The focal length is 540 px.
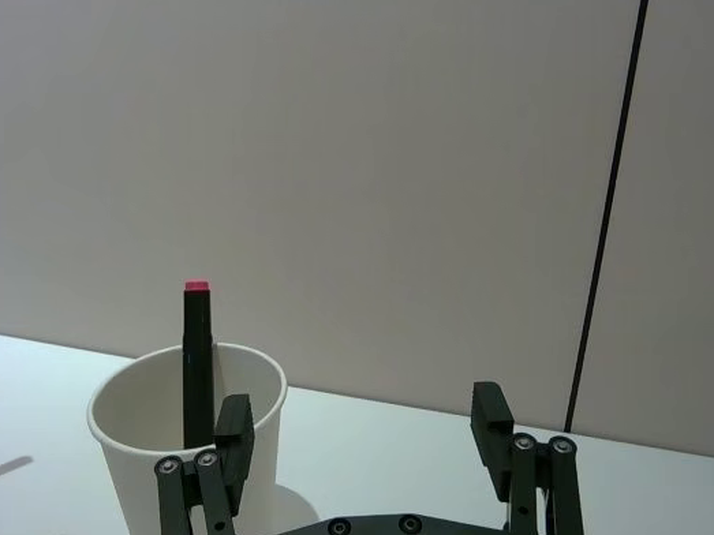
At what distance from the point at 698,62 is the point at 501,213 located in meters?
0.134

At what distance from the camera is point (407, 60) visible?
12.91 inches

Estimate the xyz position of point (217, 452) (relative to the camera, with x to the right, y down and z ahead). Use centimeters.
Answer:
(-3.7, 4.9, 14.3)

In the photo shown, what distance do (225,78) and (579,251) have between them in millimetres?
265

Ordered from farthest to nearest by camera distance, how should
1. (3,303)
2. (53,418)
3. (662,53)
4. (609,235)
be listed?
(3,303), (53,418), (609,235), (662,53)

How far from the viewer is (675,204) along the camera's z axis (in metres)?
0.319

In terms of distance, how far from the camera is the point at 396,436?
15.29 inches

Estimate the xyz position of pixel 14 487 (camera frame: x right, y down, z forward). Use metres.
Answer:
(-0.219, 0.141, 0.342)

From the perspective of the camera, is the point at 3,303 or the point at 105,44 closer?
the point at 105,44

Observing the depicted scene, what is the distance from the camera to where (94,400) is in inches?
9.21

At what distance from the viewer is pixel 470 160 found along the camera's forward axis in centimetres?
34.3

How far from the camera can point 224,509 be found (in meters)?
0.125

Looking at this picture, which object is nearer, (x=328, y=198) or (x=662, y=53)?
(x=662, y=53)

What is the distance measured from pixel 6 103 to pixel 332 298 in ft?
1.027

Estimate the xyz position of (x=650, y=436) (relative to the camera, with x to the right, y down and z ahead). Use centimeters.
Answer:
(20.8, 11.9, 38.7)

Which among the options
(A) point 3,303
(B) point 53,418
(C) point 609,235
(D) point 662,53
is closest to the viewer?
(D) point 662,53

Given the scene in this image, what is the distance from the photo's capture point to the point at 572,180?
33.0 centimetres

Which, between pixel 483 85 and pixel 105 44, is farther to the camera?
pixel 105 44

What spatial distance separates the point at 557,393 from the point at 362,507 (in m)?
0.164

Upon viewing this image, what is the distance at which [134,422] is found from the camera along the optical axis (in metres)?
0.260

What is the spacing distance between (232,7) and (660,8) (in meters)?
0.254

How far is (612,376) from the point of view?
1.237 feet
